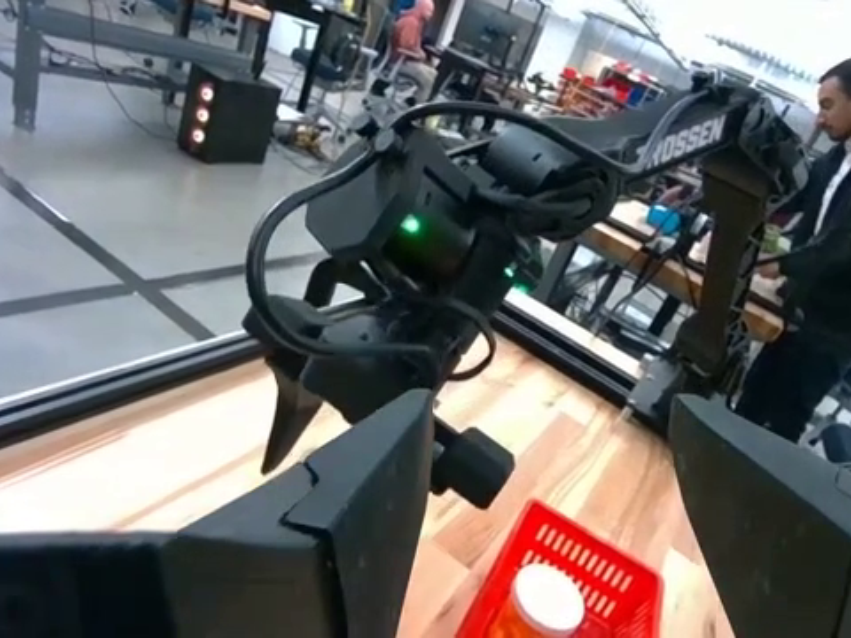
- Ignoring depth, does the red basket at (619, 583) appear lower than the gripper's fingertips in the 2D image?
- yes
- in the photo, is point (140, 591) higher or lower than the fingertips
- lower
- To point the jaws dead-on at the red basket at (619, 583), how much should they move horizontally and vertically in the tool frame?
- right 72 mm; down 268 mm
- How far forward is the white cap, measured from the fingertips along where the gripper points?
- 174 mm
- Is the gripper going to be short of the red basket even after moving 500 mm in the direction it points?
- no
